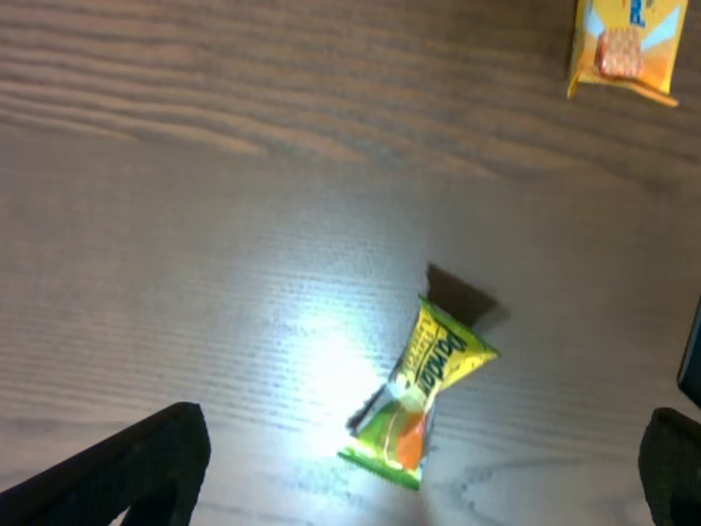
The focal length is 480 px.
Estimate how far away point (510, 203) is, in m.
0.28
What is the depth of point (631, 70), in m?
0.24
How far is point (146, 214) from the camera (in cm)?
28.2
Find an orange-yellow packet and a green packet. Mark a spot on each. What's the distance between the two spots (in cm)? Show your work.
Orange-yellow packet: pixel (627, 29), depth ≈ 23.1 cm
Green packet: pixel (444, 352), depth ≈ 26.4 cm
Difference in the image plane ≈ 18.6 cm
Depth difference = 26.4 - 23.1 = 3.3 cm
Total distance = √(difference in the image plane² + depth difference²) = √(18.6² + 3.3²) = 18.9 cm
